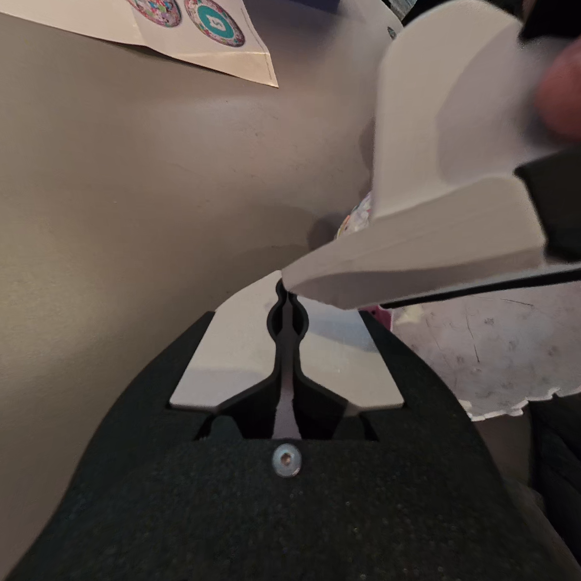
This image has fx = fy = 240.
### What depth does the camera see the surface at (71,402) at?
I'd say 9.4 centimeters.

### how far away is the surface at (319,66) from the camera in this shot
Maybe 25.7 centimeters.

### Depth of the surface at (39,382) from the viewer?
The camera is 9.0 centimeters from the surface at (39,382).

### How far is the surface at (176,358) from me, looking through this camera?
7.6 centimeters or so.

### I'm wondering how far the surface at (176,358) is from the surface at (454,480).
~7.6 centimeters

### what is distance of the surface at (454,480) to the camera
The surface at (454,480) sits about 4.9 centimeters away.

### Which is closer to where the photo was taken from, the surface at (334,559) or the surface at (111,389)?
The surface at (334,559) is closest.

